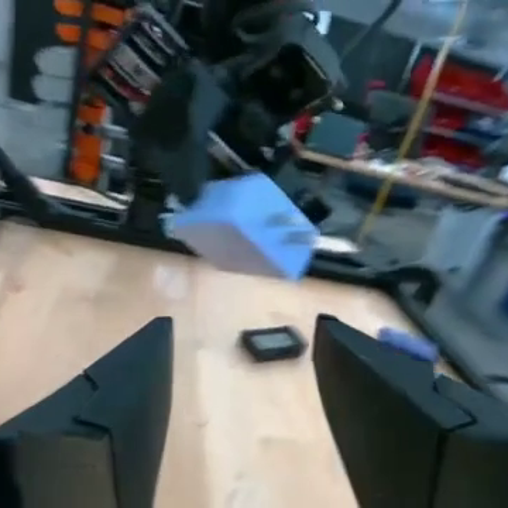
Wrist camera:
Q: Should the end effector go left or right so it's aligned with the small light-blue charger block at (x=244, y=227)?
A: right
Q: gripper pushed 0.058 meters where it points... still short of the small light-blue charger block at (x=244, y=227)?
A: yes
